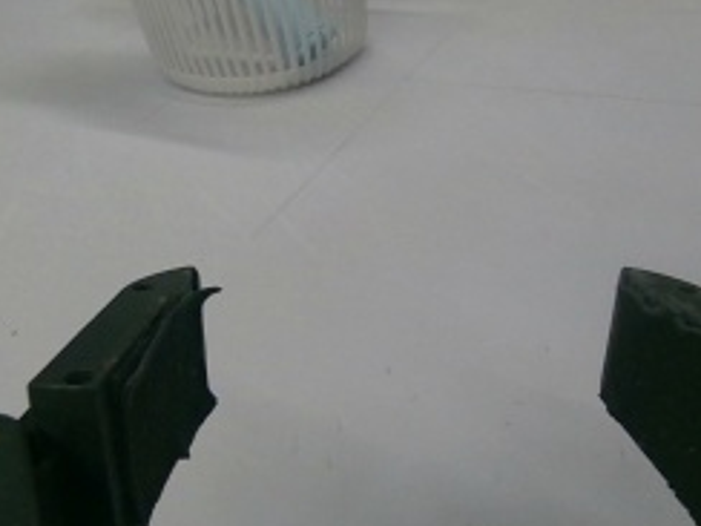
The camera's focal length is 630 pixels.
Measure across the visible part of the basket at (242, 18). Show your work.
True size: about 11.7 cm
Opposite edges: (142, 22), (366, 22)
Size in the image = 366 - 142 = 224 px
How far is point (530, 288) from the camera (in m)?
0.195
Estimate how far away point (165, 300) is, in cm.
8.7
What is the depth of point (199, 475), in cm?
16.3
